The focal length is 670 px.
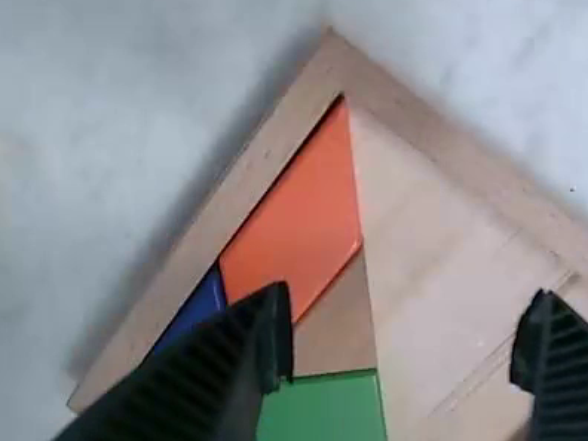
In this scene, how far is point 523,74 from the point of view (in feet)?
0.493

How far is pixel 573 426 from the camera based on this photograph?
0.086 meters

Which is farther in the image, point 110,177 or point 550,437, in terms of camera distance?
point 110,177

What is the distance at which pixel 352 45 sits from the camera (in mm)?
147

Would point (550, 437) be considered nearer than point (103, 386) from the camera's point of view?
Yes

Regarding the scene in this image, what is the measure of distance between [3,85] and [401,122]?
0.304ft

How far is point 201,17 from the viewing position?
150mm

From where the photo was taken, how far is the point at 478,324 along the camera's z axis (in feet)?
0.585

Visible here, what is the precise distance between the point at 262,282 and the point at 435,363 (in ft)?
0.176

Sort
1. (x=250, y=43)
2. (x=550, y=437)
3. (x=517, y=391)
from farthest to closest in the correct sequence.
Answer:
(x=517, y=391)
(x=250, y=43)
(x=550, y=437)

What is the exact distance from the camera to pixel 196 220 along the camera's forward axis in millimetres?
166

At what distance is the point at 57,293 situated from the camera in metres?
0.183

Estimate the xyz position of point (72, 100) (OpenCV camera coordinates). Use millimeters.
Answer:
(-52, -28, 160)

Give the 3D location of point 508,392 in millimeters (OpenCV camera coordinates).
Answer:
(60, 48, 186)

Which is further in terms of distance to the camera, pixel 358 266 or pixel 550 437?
pixel 358 266

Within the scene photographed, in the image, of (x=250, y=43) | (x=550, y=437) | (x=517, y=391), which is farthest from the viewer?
(x=517, y=391)

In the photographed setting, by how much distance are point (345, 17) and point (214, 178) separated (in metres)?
0.050

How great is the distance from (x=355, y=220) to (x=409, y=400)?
59 mm

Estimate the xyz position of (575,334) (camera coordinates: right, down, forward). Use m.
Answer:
(0.046, 0.019, 0.107)

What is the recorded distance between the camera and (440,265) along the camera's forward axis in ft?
0.562

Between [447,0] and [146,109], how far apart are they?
0.074m

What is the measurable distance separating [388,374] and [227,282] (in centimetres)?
5.2

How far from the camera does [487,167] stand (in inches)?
6.09
